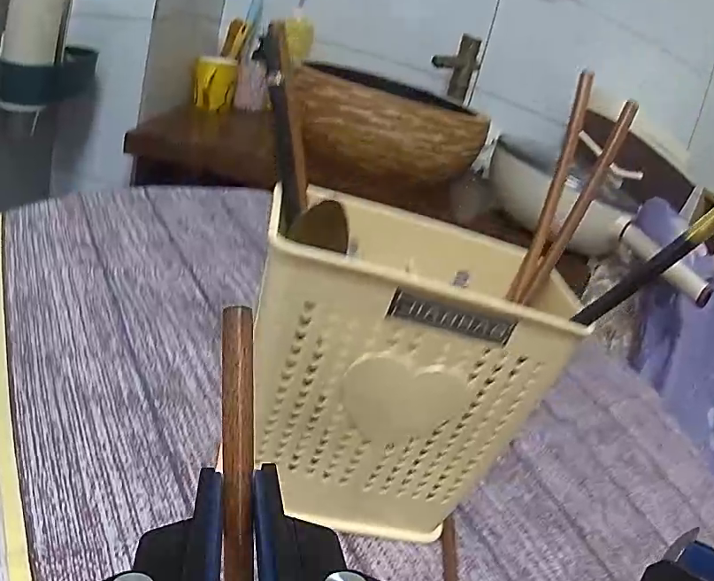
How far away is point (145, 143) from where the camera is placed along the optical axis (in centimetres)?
79.2

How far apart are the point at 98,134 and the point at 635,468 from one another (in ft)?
2.994

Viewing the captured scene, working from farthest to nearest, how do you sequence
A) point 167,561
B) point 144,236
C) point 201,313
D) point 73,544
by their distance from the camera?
1. point 144,236
2. point 201,313
3. point 73,544
4. point 167,561

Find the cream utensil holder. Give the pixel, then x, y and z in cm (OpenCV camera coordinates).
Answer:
[412, 403], at (2.4, 4.7, 22.6)

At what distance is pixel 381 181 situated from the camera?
869 mm

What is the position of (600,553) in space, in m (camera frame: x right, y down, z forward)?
(0.177, 0.170, 0.316)

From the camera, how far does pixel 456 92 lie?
110.0cm

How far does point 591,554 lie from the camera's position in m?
0.313

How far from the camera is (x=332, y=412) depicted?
229mm

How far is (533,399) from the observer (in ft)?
0.763

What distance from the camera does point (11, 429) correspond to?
24.6 centimetres

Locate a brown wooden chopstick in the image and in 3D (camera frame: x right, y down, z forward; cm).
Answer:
(235, 386), at (-2.6, 2.1, 11.3)

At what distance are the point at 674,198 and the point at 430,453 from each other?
3.374ft

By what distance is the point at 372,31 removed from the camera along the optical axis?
1.114 meters

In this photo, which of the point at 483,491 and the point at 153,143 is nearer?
the point at 483,491

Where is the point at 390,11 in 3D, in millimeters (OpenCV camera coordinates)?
(101, -613, 1094)

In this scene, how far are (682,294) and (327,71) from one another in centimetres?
76.9

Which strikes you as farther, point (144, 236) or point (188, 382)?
point (144, 236)

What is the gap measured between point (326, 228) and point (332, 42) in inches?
41.39
